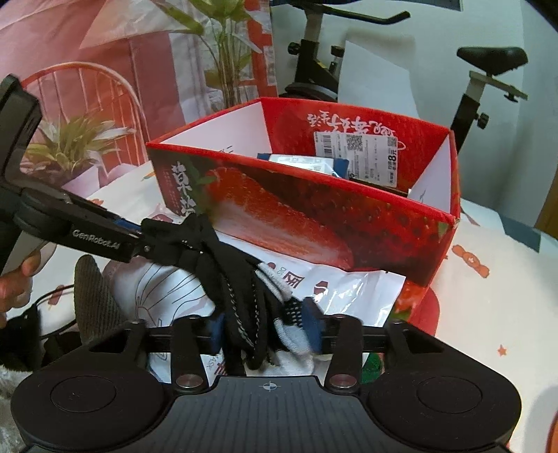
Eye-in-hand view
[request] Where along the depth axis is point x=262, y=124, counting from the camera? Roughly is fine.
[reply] The camera is 16 in from point x=262, y=124.
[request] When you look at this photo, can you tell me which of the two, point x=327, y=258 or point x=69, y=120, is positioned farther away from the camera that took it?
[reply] I'd go with point x=69, y=120.
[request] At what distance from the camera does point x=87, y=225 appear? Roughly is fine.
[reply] That's 5 in.
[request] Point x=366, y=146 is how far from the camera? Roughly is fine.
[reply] 13 in or so.
